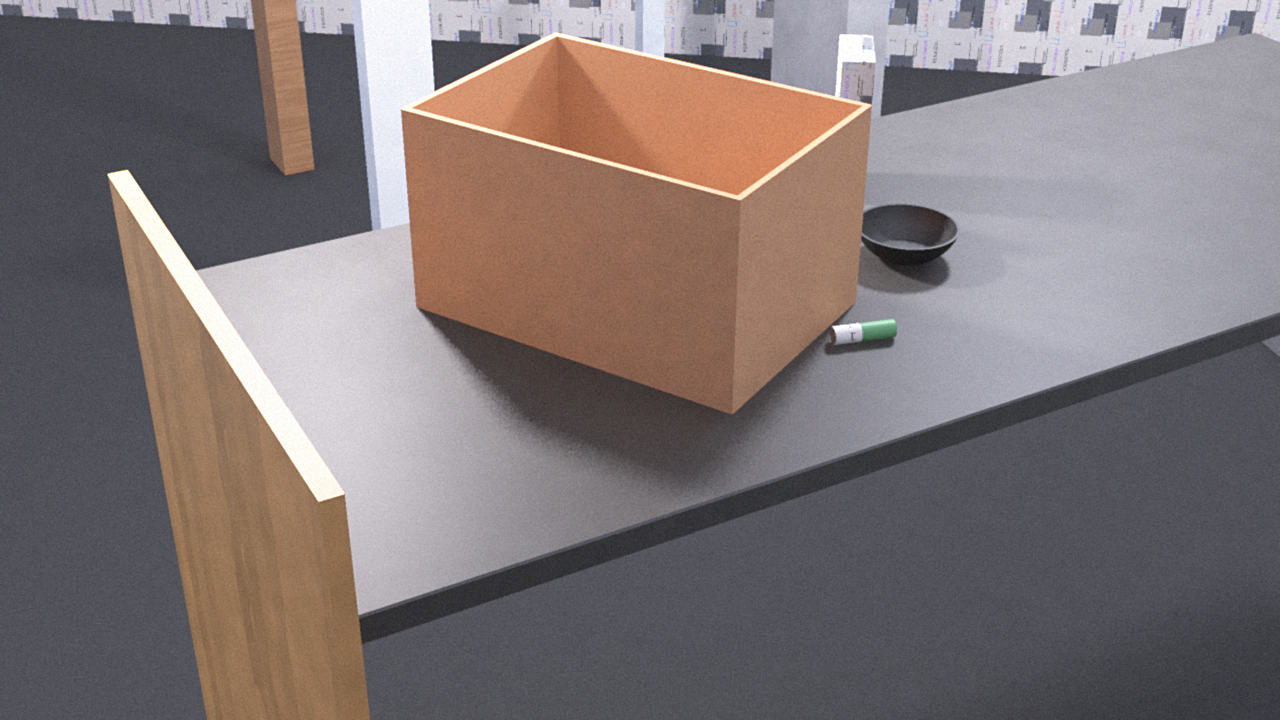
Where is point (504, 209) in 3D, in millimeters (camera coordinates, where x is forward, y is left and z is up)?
(1547, 130, 145)

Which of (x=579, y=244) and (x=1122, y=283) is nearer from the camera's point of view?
(x=579, y=244)

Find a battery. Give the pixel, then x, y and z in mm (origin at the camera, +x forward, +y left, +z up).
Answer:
(863, 331), at (1606, -223, 28)

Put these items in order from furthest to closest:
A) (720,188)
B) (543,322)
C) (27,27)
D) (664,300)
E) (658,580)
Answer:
(27,27) → (658,580) → (720,188) → (543,322) → (664,300)

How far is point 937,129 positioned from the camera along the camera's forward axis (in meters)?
2.09

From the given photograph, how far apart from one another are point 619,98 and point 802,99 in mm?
224

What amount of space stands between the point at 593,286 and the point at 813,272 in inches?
8.60

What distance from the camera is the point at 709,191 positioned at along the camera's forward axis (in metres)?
1.40

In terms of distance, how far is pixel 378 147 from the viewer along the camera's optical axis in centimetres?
319.7

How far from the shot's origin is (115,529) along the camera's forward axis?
2813 millimetres

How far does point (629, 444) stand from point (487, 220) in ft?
0.91

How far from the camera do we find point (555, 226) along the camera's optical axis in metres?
1.52

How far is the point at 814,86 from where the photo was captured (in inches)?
156.84

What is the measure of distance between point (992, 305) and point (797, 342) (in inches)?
9.37

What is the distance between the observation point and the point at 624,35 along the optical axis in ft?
15.94

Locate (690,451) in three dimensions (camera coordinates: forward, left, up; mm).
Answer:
(1448, -45, -82)

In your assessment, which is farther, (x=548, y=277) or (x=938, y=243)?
(x=938, y=243)

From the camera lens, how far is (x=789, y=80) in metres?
4.08
